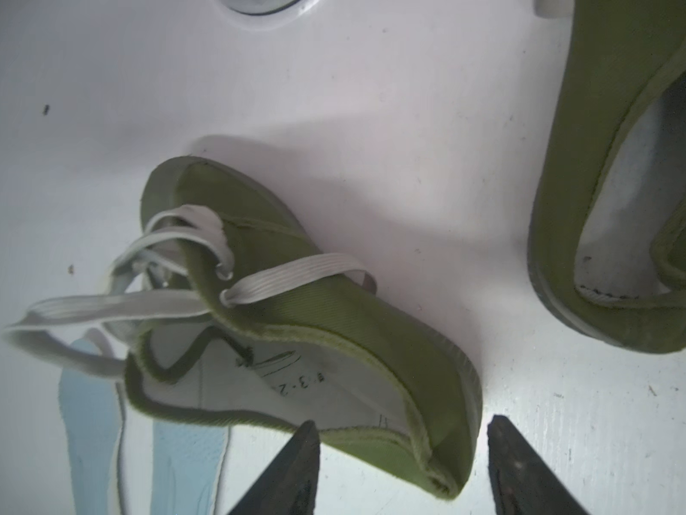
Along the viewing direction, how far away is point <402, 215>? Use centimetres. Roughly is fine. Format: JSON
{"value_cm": 17}
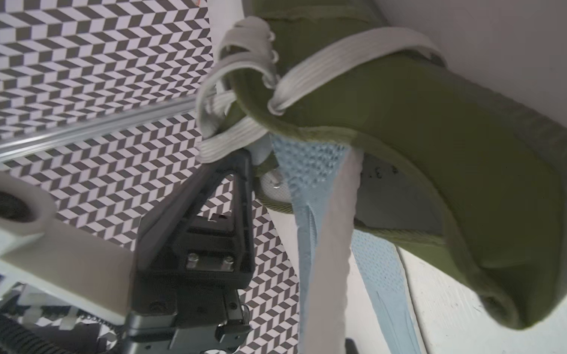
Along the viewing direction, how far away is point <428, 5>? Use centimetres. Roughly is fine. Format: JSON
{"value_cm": 12}
